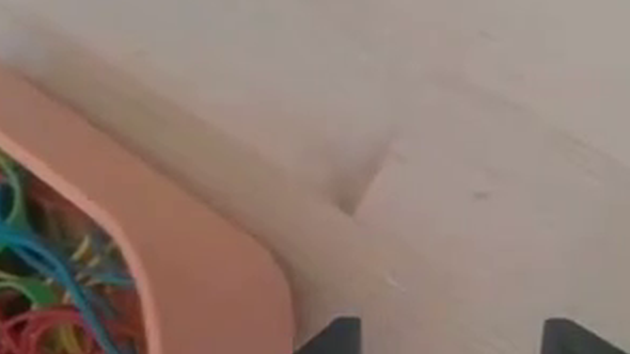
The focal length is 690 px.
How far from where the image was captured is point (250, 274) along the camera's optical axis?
17.5 centimetres

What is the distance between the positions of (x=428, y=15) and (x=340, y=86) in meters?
0.031

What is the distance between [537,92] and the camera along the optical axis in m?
0.176

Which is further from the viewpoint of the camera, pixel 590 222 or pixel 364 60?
pixel 364 60

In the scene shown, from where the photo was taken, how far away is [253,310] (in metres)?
0.167

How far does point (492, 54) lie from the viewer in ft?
0.598

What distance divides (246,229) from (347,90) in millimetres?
51

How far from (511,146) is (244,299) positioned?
0.257 feet

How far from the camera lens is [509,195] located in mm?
177

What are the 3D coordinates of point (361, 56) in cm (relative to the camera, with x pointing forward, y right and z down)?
(20.0, 1.4, -3.4)

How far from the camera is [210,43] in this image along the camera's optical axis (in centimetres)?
22.4

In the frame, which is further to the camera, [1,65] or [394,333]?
[1,65]

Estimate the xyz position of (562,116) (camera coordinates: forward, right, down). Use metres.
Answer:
(0.172, 0.063, -0.016)

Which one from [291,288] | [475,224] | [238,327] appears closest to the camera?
[238,327]

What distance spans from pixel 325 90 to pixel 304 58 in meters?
0.012

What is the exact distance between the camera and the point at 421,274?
0.609 feet

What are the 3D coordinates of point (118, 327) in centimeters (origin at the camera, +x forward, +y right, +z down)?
(20.6, -5.7, 4.4)

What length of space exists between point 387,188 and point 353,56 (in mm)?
39

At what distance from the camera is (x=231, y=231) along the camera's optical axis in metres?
0.193

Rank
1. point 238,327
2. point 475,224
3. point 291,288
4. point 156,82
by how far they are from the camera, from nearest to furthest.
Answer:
point 238,327, point 475,224, point 291,288, point 156,82

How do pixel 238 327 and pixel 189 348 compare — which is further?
pixel 238 327

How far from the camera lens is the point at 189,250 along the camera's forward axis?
150 millimetres

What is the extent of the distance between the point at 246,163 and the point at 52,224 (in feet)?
0.219
